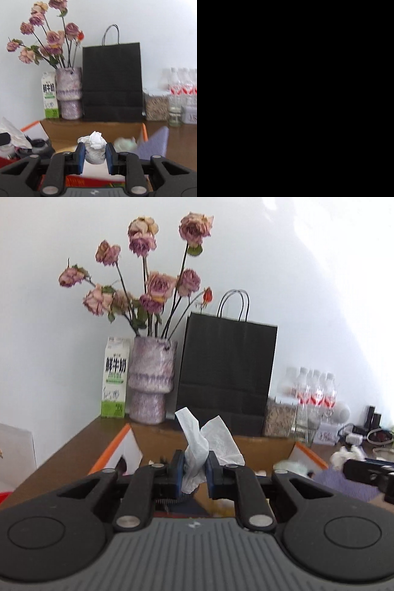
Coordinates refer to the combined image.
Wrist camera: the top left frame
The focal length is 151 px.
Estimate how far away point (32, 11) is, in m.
0.495
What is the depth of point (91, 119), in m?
0.670
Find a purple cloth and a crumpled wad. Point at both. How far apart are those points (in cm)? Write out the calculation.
Purple cloth: at (155, 142), depth ≈ 22.2 cm
Crumpled wad: at (95, 149), depth ≈ 12.6 cm
Offset in the image plane ≈ 9.8 cm
Depth offset = 22.2 − 12.6 = 9.6 cm
Total distance = √(offset in the image plane² + depth offset²) = √(9.8² + 9.6²) = 13.7 cm
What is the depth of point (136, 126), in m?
0.393
